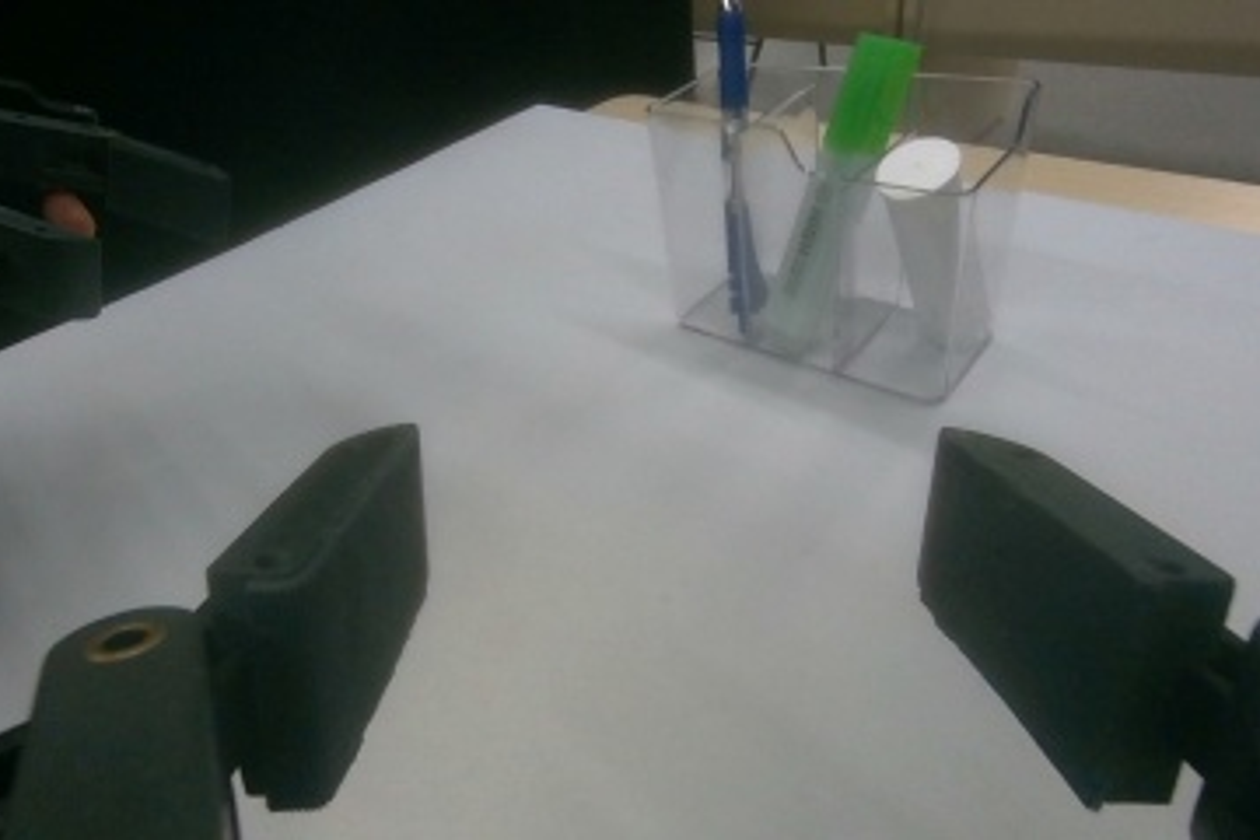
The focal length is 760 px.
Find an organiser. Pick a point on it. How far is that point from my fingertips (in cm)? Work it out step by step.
Where the fingertips would meet: at (664, 465), depth ≈ 11.2 cm
Organiser: at (897, 323), depth ≈ 27.7 cm
Forward = object depth - fingertip depth = 27.7 - 11.2 = 16.5 cm
Right of the fingertips ≈ 9.8 cm
Down from the fingertips ≈ -4.2 cm
Distance = √(forward² + right² + down²) = √(16.5² + 9.8² + (-4.2)²) = 19.6 cm
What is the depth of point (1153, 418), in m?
0.265
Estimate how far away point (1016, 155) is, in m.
0.251
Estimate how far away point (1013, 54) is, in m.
1.507
